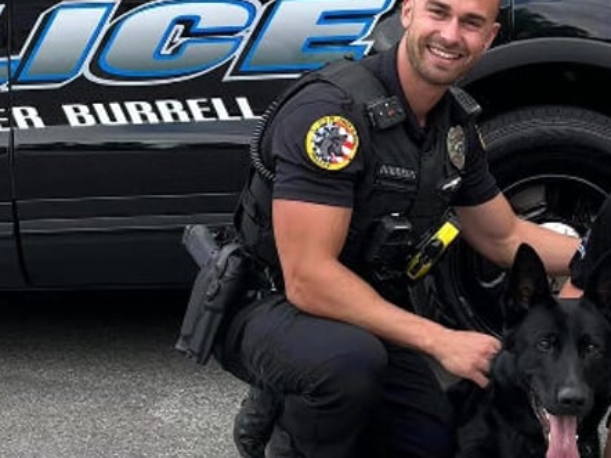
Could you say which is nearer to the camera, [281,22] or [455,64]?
[455,64]

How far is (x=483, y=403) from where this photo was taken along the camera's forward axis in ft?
8.94

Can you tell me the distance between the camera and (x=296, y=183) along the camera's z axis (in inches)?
107

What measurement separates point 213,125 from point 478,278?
82 cm

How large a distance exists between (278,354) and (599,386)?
2.23 ft

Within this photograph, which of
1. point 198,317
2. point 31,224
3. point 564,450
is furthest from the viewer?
point 31,224

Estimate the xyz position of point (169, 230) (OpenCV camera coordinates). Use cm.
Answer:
(-36, 0, 344)

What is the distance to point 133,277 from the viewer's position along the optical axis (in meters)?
3.50

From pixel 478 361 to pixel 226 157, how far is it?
1.05 metres

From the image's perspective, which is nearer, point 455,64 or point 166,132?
point 455,64

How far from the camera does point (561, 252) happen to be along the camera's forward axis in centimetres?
307

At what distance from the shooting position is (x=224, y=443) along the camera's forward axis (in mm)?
3273

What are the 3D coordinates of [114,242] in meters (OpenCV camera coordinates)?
(-0.50, 0.04, 3.45)

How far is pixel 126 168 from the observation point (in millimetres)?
3404

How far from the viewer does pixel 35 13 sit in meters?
3.33

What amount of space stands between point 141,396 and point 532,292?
4.56 ft

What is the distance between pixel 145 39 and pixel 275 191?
0.77 metres

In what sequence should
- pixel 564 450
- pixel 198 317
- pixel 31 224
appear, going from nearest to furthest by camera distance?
1. pixel 564 450
2. pixel 198 317
3. pixel 31 224

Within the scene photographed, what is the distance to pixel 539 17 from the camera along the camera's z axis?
3313 mm

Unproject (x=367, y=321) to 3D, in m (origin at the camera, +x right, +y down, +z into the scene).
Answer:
(0.13, 0.19, 2.74)

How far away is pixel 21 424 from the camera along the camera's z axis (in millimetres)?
3394

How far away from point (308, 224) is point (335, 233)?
0.19 ft

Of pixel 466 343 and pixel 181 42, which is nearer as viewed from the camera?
pixel 466 343
